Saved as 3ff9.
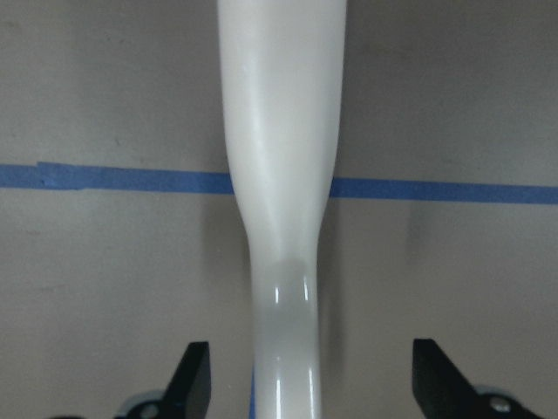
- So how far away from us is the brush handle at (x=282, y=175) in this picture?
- 12.4 cm
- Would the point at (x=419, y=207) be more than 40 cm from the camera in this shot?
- no
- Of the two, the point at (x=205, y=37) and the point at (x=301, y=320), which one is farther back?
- the point at (x=205, y=37)
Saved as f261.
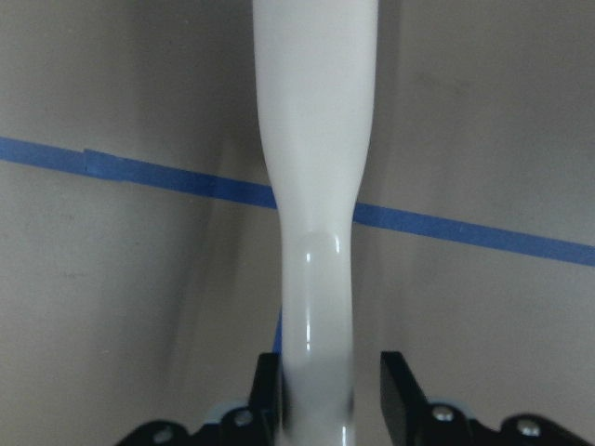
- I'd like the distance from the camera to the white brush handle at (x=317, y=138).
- 13.2 cm
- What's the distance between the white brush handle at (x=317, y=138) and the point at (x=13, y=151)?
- 13.8 cm
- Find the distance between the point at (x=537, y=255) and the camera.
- 20.9 cm
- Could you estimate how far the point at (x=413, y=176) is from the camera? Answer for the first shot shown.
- 20.1 cm
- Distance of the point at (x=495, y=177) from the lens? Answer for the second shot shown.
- 19.9 cm
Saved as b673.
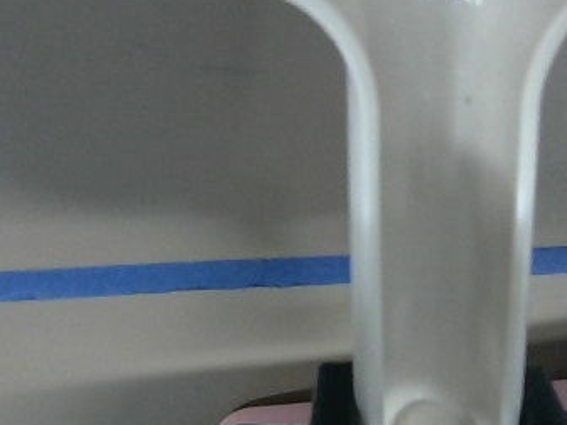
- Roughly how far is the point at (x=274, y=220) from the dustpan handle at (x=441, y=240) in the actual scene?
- 6.5 cm
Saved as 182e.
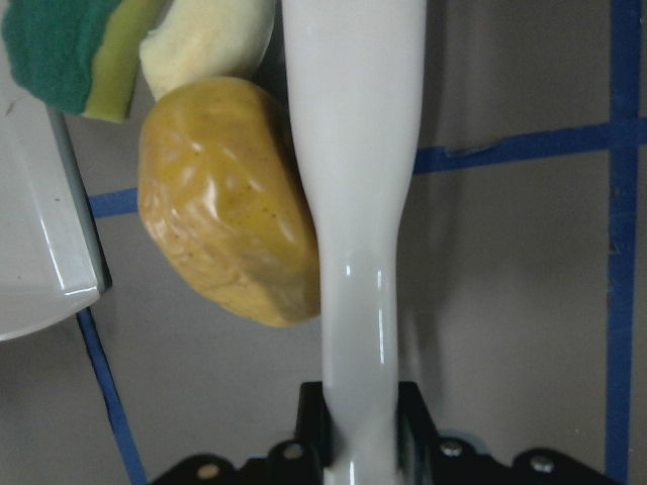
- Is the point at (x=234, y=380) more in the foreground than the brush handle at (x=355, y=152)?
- no
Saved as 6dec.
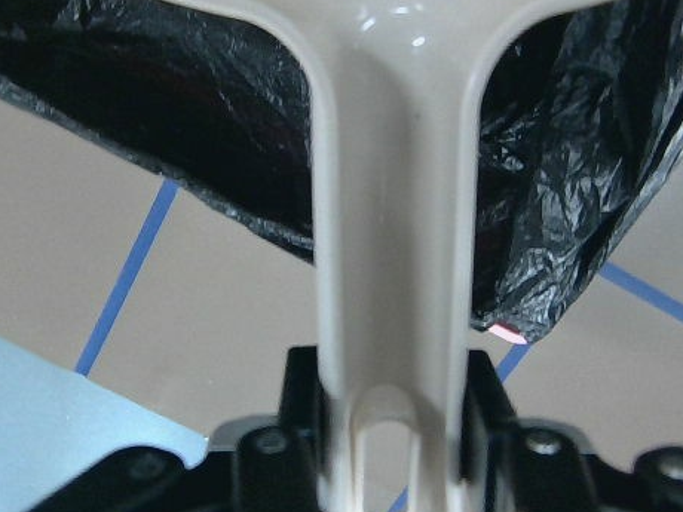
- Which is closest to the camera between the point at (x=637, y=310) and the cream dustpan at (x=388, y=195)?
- the cream dustpan at (x=388, y=195)
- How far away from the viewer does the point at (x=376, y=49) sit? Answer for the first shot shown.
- 17.9 cm
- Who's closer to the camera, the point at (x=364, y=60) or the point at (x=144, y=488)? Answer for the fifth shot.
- the point at (x=144, y=488)
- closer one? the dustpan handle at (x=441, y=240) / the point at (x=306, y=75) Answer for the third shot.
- the dustpan handle at (x=441, y=240)
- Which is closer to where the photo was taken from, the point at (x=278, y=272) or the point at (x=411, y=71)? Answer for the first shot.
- the point at (x=278, y=272)
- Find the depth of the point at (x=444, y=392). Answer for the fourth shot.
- 21.2 cm
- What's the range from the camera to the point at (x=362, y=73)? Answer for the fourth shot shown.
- 12.9 cm
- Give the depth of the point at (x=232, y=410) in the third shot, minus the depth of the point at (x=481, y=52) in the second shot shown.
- 4.1 cm
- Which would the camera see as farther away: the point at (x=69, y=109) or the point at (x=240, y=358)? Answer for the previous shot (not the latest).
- the point at (x=240, y=358)
